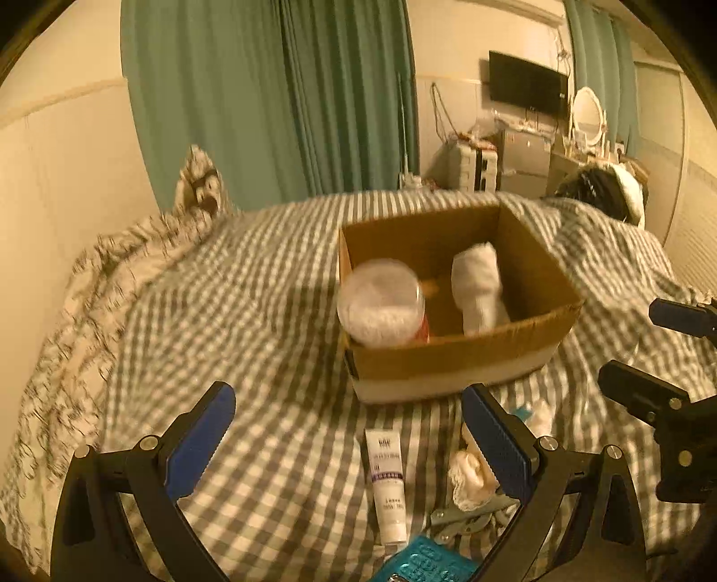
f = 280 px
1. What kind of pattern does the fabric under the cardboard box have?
It has a checkered pattern of dark and light squares.
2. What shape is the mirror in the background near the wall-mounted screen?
The mirror is oval.
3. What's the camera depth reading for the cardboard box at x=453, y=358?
0.202 m
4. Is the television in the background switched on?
No, its screen is dark.
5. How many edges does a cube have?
Twelve edges
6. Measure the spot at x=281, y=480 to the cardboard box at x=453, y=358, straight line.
0.162 m
